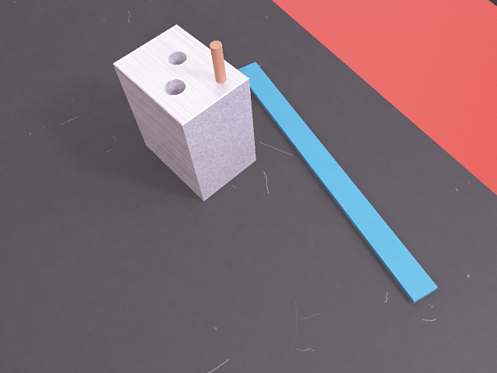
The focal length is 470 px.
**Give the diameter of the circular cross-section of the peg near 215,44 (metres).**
0.006

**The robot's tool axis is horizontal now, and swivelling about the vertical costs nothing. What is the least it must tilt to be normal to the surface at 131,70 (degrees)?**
90

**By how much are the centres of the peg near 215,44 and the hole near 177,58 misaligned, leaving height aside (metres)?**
0.030

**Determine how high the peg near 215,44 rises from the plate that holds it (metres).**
0.023

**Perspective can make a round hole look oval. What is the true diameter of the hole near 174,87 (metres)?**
0.011

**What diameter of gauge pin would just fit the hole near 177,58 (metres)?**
0.010

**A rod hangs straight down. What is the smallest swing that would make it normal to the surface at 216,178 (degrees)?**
90

